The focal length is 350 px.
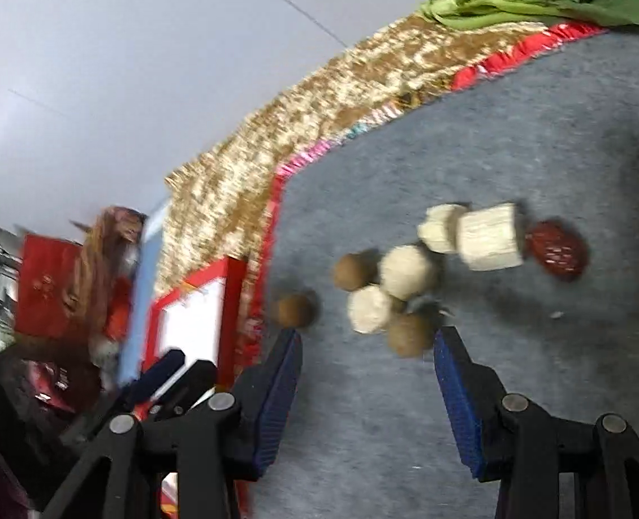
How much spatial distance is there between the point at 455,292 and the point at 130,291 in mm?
791

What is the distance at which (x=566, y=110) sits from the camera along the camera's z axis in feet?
0.397

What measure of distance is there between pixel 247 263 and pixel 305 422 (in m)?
0.148

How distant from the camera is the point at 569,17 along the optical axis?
0.379 ft

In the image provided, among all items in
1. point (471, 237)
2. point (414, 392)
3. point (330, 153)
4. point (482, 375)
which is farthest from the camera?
point (330, 153)

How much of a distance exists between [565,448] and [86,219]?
3.584 feet

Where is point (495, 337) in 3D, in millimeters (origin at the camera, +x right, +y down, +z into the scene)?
(75, 35, 135)

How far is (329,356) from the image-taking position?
7.98 inches

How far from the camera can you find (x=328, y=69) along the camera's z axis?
12.04 inches

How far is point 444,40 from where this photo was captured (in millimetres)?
196

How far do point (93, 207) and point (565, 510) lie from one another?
0.991 m

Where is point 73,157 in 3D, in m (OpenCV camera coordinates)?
(-0.492, -0.191, 0.539)

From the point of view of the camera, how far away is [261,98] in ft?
1.252

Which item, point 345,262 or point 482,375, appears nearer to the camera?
point 482,375

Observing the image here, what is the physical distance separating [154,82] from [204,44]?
0.334 ft

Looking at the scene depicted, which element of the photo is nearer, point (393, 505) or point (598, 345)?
point (598, 345)

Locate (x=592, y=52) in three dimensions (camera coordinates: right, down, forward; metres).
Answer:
(0.129, -0.102, 0.108)

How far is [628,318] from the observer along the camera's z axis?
0.300ft

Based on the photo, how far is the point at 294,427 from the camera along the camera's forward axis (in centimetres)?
20.2

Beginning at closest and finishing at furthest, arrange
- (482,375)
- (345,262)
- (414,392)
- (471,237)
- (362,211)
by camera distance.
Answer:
1. (482,375)
2. (471,237)
3. (414,392)
4. (345,262)
5. (362,211)

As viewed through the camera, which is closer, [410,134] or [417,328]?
[417,328]

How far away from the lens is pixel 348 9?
258mm

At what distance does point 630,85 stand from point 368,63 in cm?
20.9
